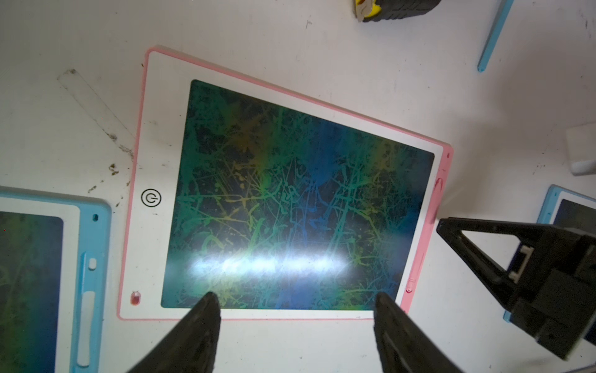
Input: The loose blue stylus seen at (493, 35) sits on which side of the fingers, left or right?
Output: Right
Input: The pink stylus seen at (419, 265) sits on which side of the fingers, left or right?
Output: Right
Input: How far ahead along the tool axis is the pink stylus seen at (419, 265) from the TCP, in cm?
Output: 11.2 cm
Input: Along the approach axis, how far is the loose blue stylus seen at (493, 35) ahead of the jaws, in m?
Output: 0.197 m
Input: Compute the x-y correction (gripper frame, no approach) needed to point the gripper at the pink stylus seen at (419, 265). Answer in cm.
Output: Right 14.2 cm and down 9.7 cm
